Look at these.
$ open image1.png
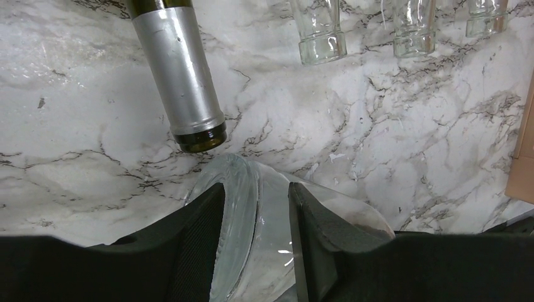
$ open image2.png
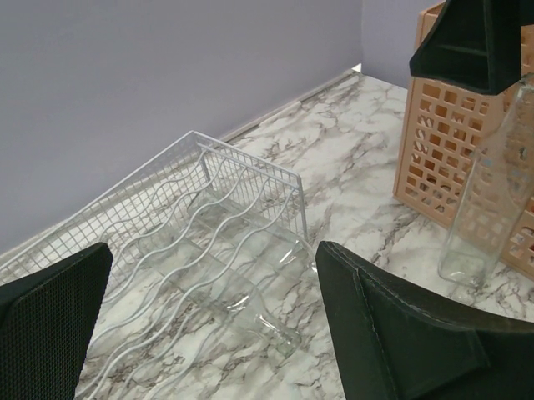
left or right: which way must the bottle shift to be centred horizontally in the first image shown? Right
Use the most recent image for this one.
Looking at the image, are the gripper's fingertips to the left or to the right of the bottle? Left
